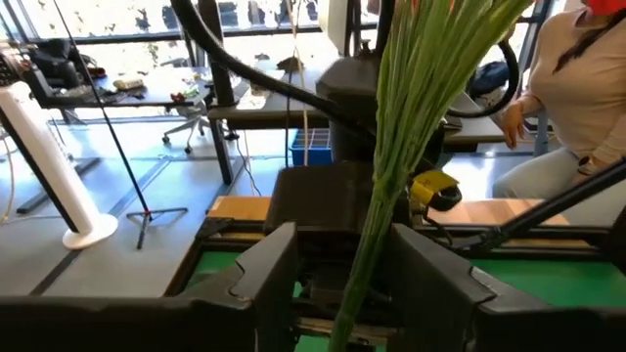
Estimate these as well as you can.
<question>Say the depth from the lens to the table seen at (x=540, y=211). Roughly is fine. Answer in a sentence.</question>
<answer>I'd say 49 cm.</answer>
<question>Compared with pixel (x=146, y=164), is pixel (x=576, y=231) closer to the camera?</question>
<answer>Yes</answer>
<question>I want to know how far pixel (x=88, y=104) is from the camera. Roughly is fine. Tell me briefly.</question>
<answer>165 cm.</answer>
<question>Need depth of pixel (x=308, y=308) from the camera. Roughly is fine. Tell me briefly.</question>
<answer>16 cm, roughly.</answer>
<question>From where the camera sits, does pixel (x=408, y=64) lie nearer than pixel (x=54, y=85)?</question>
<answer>Yes</answer>
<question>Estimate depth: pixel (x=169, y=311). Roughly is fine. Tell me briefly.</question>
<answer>3 cm from the camera.</answer>
